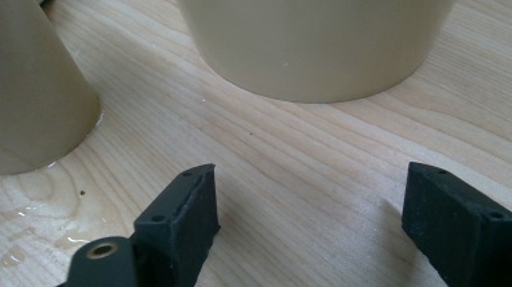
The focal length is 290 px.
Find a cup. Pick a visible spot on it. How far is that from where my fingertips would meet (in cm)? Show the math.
Where the fingertips would meet: at (308, 178), depth: about 11.2 cm
Cup: at (49, 99), depth: about 10.5 cm
Forward = object depth - fingertip depth = 10.5 - 11.2 = -0.7 cm
Right of the fingertips: about -9.4 cm
Down from the fingertips: about -2.9 cm
Straight-line distance = sqrt(forward^2 + right^2 + down^2) = sqrt((-0.7)^2 + (-9.4)^2 + (-2.9)^2) = 9.9 cm
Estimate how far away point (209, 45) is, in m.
0.130
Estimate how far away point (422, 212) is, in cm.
7.8
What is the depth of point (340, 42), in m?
0.106
